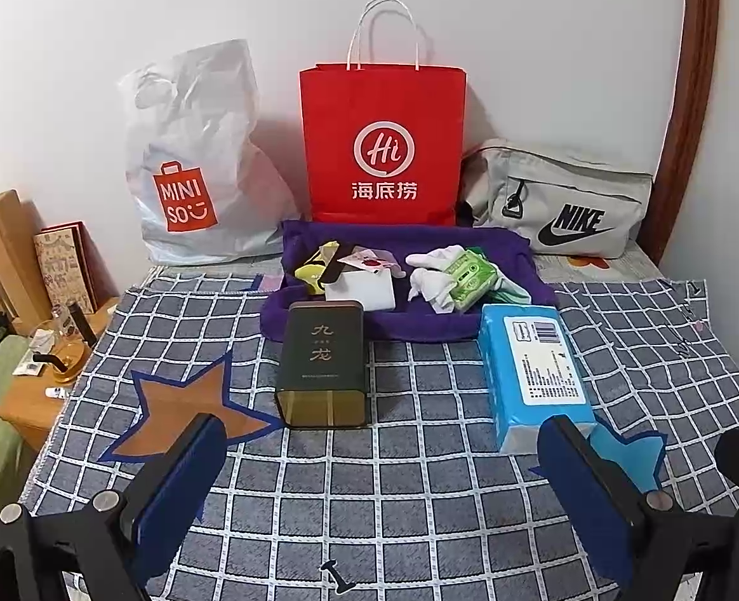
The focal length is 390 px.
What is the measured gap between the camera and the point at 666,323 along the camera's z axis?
0.47 m

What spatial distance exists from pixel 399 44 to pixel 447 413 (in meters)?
0.55

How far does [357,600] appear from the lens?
23.1cm

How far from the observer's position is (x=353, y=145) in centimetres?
52.3

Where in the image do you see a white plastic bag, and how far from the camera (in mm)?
(195, 165), 443 mm

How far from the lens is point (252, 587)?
233 millimetres

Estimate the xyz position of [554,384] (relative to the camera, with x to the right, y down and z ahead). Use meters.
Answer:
(0.170, 0.076, 0.325)

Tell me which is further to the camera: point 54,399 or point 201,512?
point 54,399

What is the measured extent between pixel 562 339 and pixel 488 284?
12.9 cm

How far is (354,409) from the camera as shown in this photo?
0.34 meters

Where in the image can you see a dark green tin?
(322,363)

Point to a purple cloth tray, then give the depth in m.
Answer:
[421,324], 0.430 m

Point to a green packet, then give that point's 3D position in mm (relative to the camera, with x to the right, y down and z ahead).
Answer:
(475, 273), at (133, -34, 480)

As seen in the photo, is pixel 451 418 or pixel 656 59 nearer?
pixel 451 418

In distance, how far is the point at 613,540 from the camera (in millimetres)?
60

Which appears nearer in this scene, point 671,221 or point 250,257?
point 250,257

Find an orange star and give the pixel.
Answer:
(186, 408)

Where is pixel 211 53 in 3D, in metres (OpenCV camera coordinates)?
(-0.189, -0.291, 0.367)

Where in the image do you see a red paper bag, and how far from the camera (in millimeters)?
(386, 146), 522 millimeters

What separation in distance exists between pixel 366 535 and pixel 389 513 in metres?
0.03

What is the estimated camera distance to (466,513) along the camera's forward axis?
0.944ft

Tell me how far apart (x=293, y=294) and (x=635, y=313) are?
1.610 feet

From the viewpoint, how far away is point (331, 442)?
0.35m
